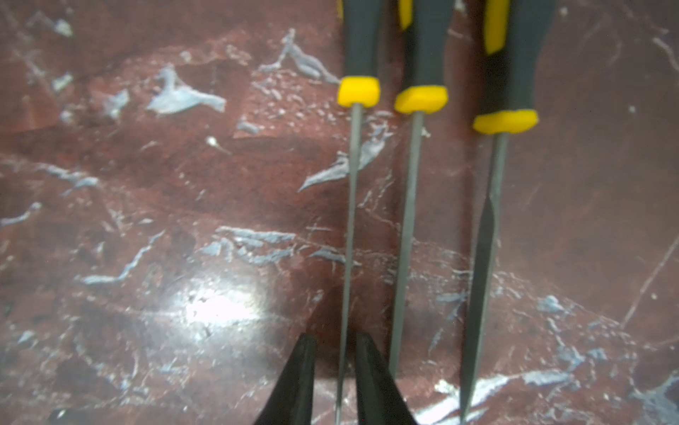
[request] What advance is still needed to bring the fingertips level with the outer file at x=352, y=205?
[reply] 16 mm
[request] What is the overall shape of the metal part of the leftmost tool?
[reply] Long, thin and straight
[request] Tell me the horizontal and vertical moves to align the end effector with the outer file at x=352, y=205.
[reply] 6 mm to the right, then 50 mm up
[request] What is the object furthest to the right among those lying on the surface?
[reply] It is a hand file with a black and yellow handle.
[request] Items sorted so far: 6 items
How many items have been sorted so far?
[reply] 6 items
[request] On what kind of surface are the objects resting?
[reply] A glossy, reddish-brown marbled surface
